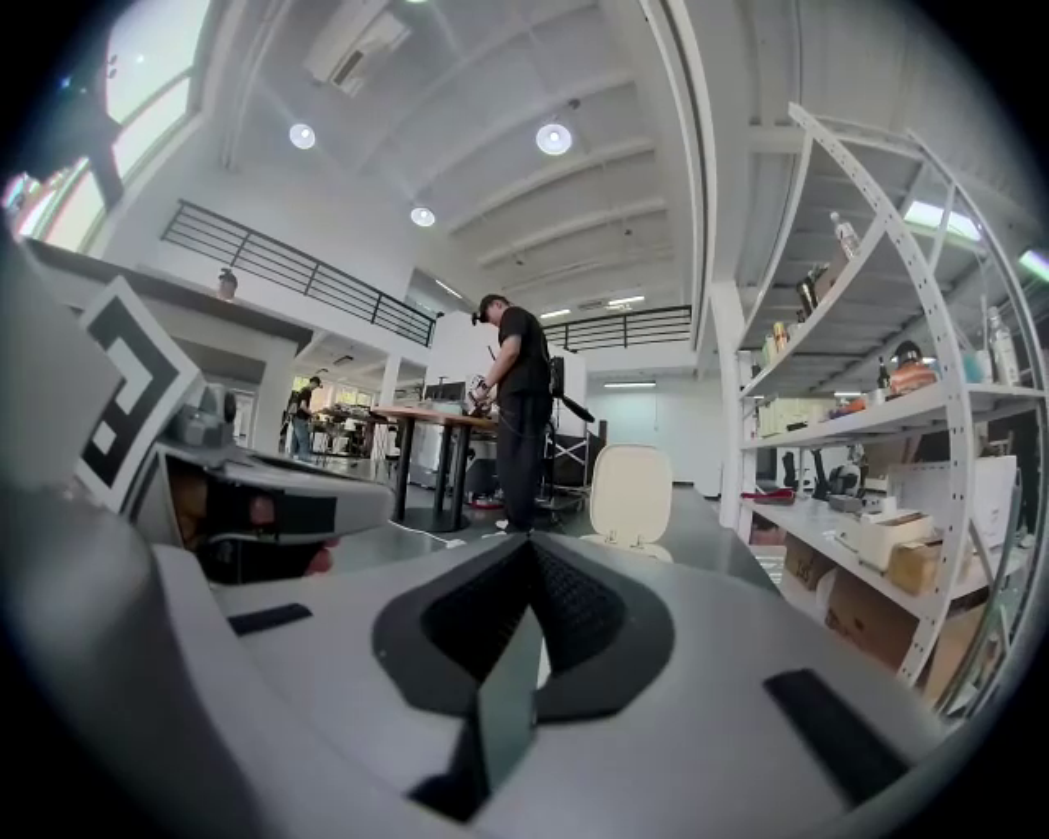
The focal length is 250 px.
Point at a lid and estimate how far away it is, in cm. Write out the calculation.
Location: (633, 497)
Opposite edges: (590, 494), (671, 494)
Span in pixels = 671 − 590 = 81 px
True span ≈ 18.7 cm
Depth = focal length × true span / span in pixels = 250 × 18.7 / 81 = 57.7 cm
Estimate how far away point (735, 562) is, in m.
1.02
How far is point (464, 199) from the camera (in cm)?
438.3
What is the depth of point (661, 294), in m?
5.71
